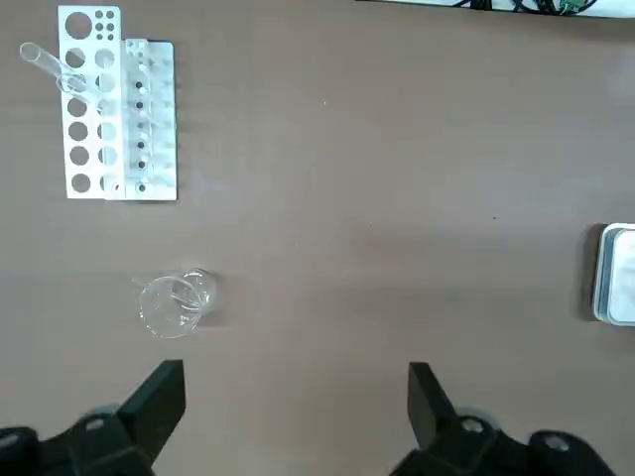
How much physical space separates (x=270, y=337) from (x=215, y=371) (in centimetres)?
9.8

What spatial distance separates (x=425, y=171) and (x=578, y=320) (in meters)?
0.336

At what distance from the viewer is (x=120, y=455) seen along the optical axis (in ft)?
0.257

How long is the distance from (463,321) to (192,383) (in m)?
0.423

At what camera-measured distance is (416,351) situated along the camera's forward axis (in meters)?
0.588

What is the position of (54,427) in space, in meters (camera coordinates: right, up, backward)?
(-0.403, -0.281, -0.581)

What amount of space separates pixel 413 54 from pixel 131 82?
396mm

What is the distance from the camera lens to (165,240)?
0.564 m

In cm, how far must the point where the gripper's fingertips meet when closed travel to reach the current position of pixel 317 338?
43.6

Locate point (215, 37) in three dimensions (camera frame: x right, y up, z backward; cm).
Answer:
(-14.7, 29.4, -54.4)

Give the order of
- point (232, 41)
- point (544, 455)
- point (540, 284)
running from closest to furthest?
point (544, 455) → point (232, 41) → point (540, 284)

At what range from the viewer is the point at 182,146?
1.819 feet

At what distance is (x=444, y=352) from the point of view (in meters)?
0.590

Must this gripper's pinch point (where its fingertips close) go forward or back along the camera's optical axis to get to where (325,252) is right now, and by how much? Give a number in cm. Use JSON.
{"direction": "forward", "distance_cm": 41.7}

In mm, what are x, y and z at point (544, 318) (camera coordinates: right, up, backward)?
(348, -117, -590)

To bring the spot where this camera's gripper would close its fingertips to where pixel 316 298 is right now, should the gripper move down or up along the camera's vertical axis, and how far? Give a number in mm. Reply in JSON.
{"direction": "down", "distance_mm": 32}

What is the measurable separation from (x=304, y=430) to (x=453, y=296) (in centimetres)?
31.0

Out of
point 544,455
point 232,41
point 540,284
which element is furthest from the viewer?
point 540,284

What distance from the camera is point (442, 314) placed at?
585 mm

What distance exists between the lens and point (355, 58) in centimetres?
55.3

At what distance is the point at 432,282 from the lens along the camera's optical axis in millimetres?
581

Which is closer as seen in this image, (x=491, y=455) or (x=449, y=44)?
(x=491, y=455)

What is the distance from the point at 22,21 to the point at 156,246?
36.0cm

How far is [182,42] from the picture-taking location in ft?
1.782

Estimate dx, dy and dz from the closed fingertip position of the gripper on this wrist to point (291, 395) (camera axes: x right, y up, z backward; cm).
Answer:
(-3.4, -18.2, -43.2)

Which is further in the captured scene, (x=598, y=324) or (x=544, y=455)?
(x=598, y=324)
